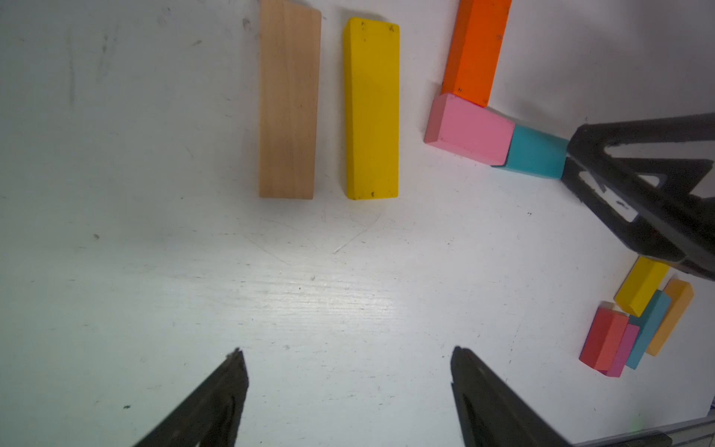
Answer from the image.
### The pink block at 467,131 or the teal block at 649,322 — which is the hand nearer to?
The pink block.

### How much more forward travel do the fingers need to be level with the orange block at 482,16, in centimetres?
Approximately 12.2cm.

### In the left-right direction, how far is the orange block at 482,16 from the fingers, in centimetres?
7.6cm right.

